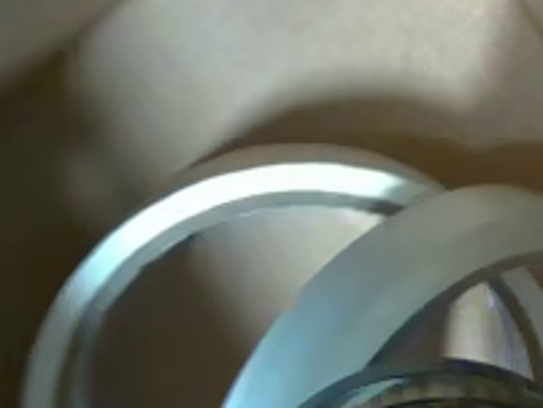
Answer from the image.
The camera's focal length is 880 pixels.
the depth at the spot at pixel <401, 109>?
Somewhere near 6.2 in.
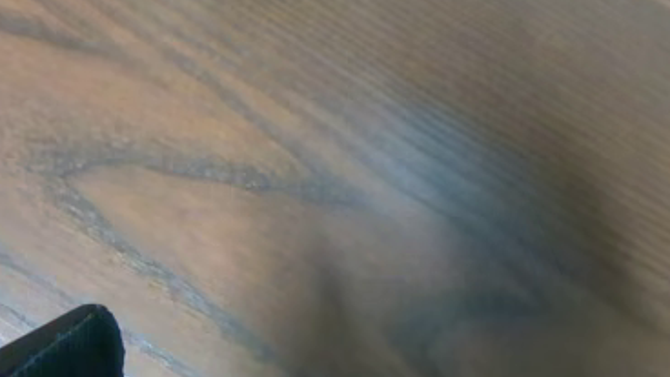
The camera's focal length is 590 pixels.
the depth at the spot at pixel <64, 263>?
Somewhere near 8.2 in.
